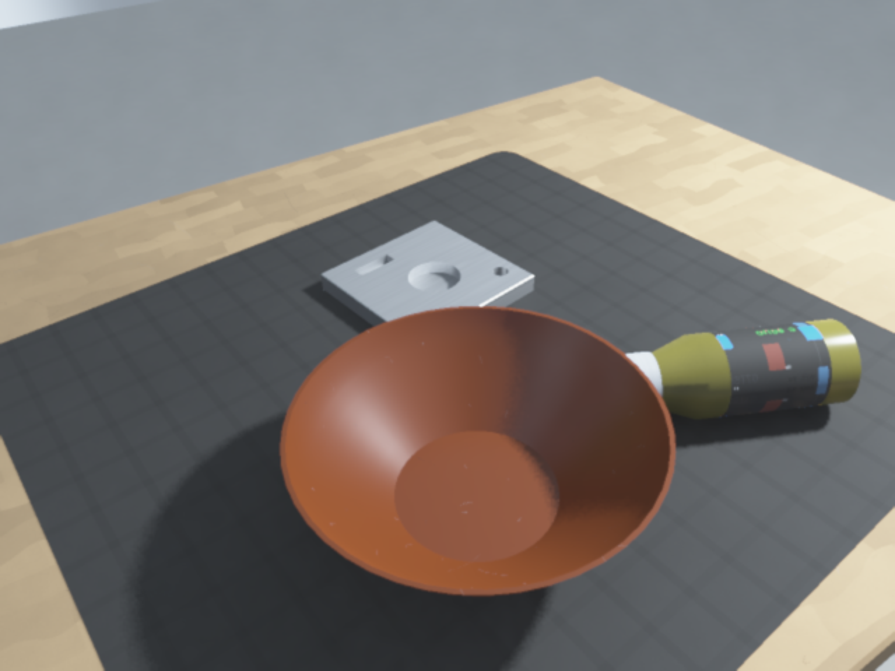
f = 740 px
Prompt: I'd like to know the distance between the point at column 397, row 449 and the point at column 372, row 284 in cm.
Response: around 14.0 cm

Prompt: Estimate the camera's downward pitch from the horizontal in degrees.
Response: around 39°

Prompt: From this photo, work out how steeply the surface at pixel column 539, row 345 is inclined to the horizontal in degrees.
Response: around 51°

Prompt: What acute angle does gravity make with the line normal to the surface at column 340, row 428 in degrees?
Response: around 47°

